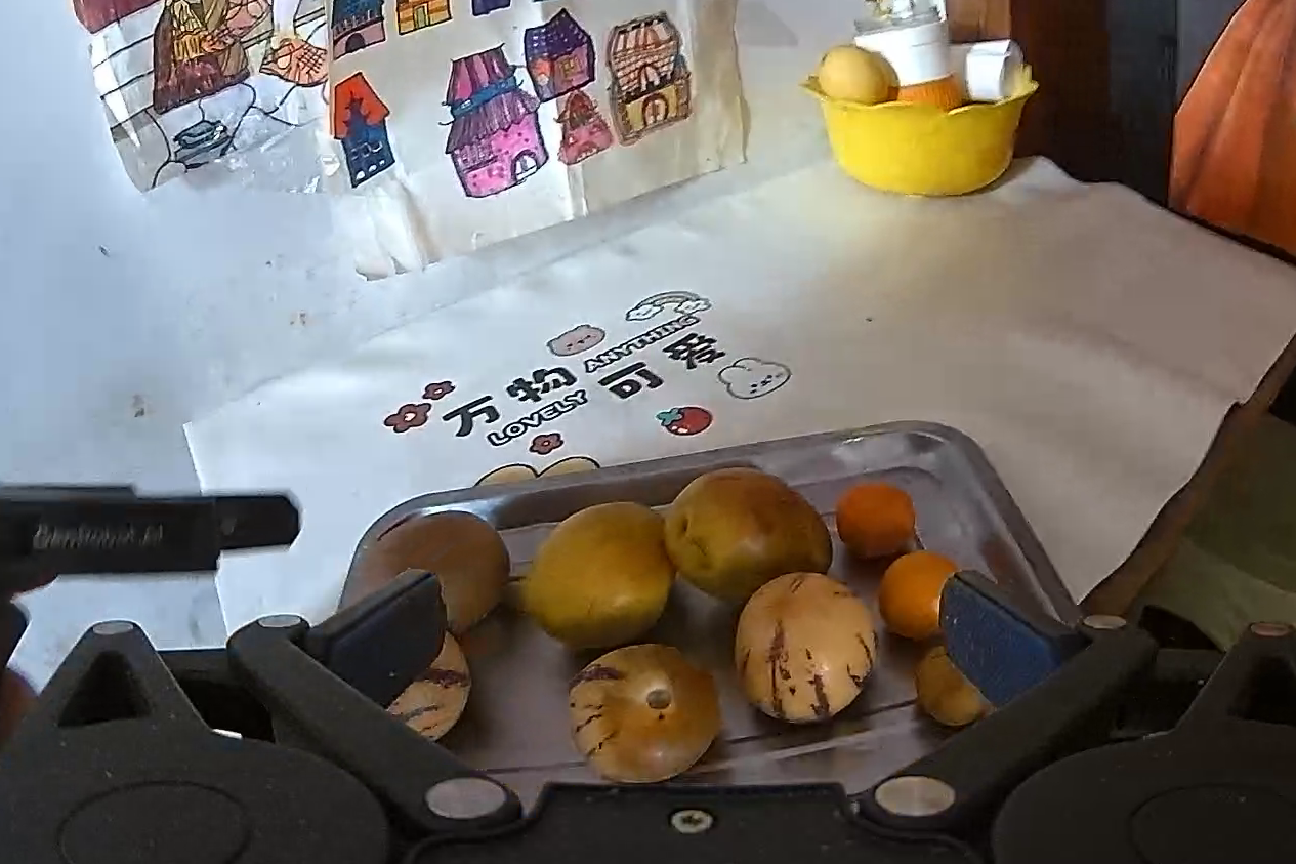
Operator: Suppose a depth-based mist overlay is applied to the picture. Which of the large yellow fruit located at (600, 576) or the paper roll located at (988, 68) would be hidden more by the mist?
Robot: the paper roll
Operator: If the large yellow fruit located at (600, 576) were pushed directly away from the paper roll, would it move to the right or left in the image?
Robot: left
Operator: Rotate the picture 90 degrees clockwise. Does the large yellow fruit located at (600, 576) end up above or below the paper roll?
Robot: above
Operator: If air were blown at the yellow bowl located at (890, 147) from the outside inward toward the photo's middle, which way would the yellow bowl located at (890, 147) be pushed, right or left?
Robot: left
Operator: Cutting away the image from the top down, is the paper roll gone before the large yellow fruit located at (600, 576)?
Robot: yes
